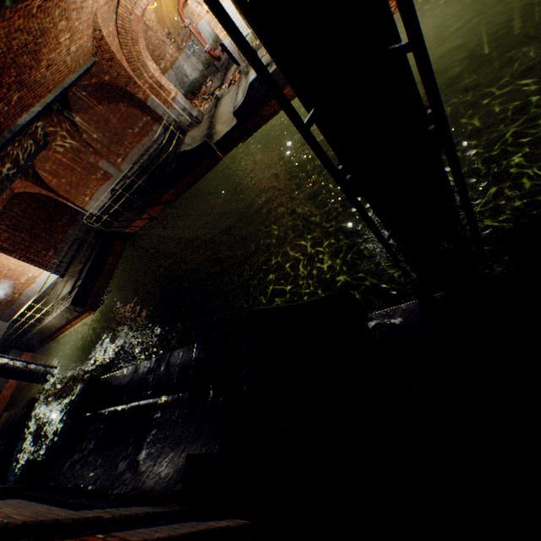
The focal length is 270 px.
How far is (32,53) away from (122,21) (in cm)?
578

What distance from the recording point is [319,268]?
36.6 feet

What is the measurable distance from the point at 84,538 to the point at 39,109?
1045 centimetres

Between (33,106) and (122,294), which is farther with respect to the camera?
(122,294)

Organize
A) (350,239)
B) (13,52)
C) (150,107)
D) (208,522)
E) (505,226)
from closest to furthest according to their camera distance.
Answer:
1. (208,522)
2. (13,52)
3. (505,226)
4. (350,239)
5. (150,107)

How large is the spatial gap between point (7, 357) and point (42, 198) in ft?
30.7

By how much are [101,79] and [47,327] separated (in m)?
13.4

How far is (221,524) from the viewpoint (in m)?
2.22

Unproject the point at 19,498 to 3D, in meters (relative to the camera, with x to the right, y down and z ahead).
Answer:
(-4.56, 4.15, 4.93)

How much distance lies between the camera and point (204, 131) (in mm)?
12500

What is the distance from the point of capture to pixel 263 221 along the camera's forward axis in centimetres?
1450

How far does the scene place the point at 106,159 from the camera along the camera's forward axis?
1503 centimetres

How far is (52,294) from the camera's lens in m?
16.3

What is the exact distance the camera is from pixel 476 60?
9422mm

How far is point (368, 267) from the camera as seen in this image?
9500 mm

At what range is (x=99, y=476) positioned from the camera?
166 inches

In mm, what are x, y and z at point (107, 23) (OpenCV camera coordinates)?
(-5865, -8912, 9750)

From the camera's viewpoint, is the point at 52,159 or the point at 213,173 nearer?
the point at 213,173

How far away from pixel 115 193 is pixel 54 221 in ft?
12.9

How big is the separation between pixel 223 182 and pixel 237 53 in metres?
5.21

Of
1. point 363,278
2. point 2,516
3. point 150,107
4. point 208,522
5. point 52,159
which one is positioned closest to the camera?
point 2,516

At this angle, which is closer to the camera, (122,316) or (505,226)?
(505,226)

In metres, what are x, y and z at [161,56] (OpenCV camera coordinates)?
(-6.22, -12.17, 15.37)
